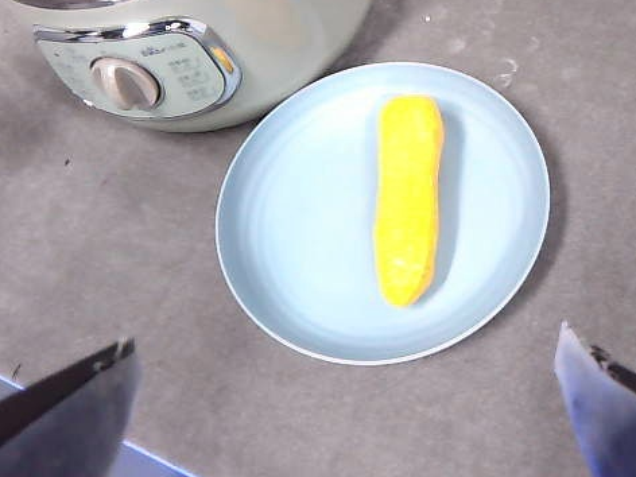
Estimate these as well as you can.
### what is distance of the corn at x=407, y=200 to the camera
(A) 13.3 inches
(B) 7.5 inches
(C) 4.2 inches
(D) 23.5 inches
A

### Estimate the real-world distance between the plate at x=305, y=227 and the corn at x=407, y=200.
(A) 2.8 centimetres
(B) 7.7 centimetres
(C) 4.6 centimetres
B

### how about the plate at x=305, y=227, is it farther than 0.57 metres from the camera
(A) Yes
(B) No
B

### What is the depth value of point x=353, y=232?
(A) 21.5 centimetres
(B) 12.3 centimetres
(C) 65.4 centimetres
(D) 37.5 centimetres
D

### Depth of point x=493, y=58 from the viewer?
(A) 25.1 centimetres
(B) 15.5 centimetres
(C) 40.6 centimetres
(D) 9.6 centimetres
C

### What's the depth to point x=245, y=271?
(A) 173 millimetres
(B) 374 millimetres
B

